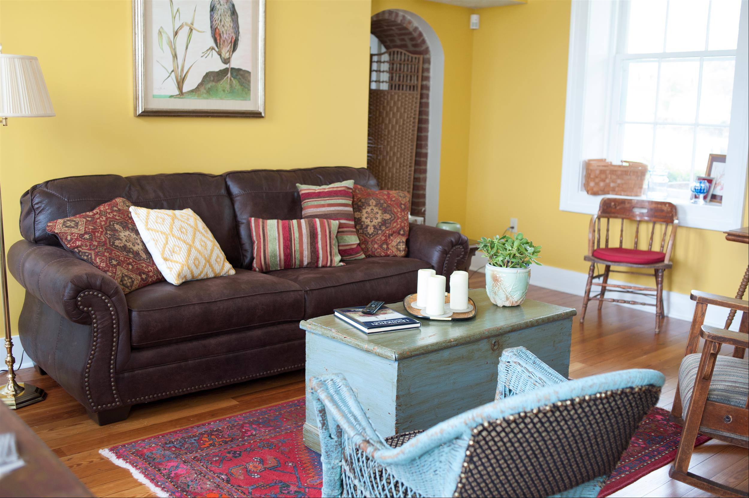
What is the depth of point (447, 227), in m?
5.012
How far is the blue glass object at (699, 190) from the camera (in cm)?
464.5
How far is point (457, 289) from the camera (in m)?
2.652
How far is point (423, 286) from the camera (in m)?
2.678
